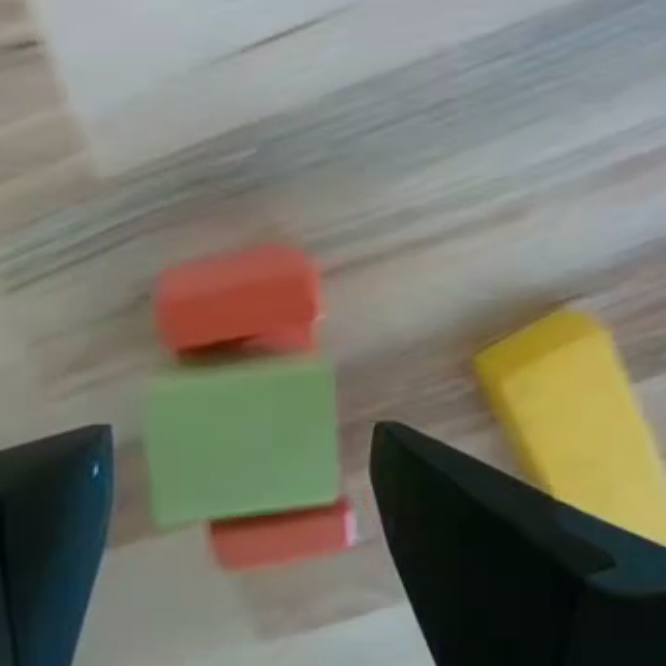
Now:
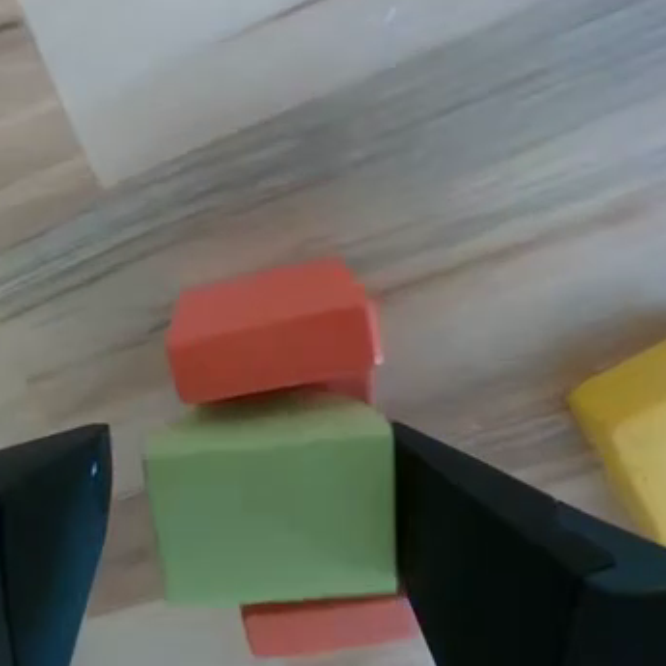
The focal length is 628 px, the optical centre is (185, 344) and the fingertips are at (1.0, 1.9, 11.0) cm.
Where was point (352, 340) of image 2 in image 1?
[301, 300]
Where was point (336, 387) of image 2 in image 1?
[289, 336]
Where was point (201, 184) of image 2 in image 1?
[183, 179]
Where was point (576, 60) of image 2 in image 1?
[476, 92]
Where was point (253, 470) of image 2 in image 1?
[226, 398]
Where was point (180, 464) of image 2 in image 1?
[168, 401]
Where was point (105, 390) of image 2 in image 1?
[96, 353]
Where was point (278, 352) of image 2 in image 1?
[245, 308]
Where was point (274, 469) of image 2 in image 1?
[242, 398]
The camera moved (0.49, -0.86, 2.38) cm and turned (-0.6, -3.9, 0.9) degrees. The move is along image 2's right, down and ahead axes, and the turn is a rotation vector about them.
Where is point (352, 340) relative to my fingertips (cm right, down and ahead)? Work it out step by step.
Same point in image 1: (301, 300)
Lens distortion: small
Corrected for the turn = (301, 300) rotated by (0.6, 3.9, -0.9) degrees = (345, 290)
Shift in y = 290 − 340 = -50 px
Pixels from centre = 290 − 344 = -54 px
Depth = (focal length × move down − pixels from centre × move ahead) ÷ shift = (628 × (-0.86) − (-54) × 2.38) ÷ (-50) = (-540.08 − (-128.52)) ÷ (-50) = -411.56 ÷ (-50) = 8.2 cm
Right of the camera = (x − centre x) × depth ÷ focal length = (352 − 185) × 8.2 ÷ 628 = 2.2 cm
Down from the camera = (y − centre y) × depth ÷ focal length = (340 − 344) × 8.2 ÷ 628 = -0.1 cm
From the fingertips = (right, down, depth) − fingertips = (2.2, -0.1, 8.2) − (1.0, 1.9, 11.0) = (1.2, -2.0, -2.8) cm
Is that point where the fingertips would close? no
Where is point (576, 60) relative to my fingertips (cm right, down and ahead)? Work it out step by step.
Same point in image 1: (476, 92)
Lens distortion: small
Corrected for the turn = (476, 92) rotated by (0.6, 3.9, -0.9) degrees = (527, 70)
Shift in x = 527 − 576 = -49 px
Pixels from centre = 527 − 185 = 342 px
Depth = (focal length × move right − pixels from centre × move ahead) ÷ shift = (628 × 0.49 − 342 × 2.38) ÷ (-49) = (307.72 − 813.96) ÷ (-49) = -506.24 ÷ (-49) = 10.3 cm
Right of the camera = (x − centre x) × depth ÷ focal length = (576 − 185) × 10.3 ÷ 628 = 6.4 cm
Down from the camera = (y − centre y) × depth ÷ focal length = (60 − 344) × 10.3 ÷ 628 = -4.7 cm
From the fingertips = (right, down, depth) − fingertips = (6.4, -4.7, 10.3) − (1.0, 1.9, 11.0) = (5.4, -6.6, -0.7) cm
Is that point where the fingertips would close? no
